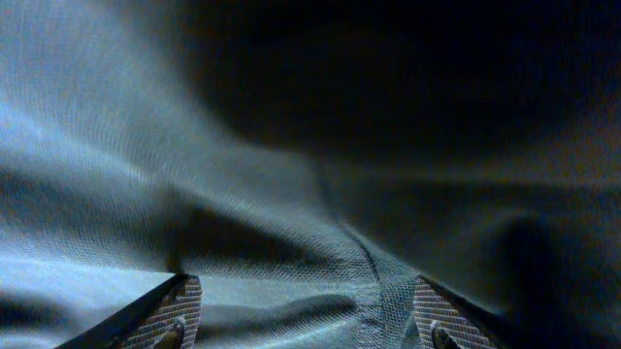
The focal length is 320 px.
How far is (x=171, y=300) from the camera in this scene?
7.6 cm

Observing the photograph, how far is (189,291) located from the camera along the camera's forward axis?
0.289ft

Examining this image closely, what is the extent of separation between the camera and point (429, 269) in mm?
100

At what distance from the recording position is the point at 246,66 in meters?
0.068

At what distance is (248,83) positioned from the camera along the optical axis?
7.0 cm

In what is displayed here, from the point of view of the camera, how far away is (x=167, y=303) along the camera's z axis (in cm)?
7.5

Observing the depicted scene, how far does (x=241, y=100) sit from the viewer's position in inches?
2.87

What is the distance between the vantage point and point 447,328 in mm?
76
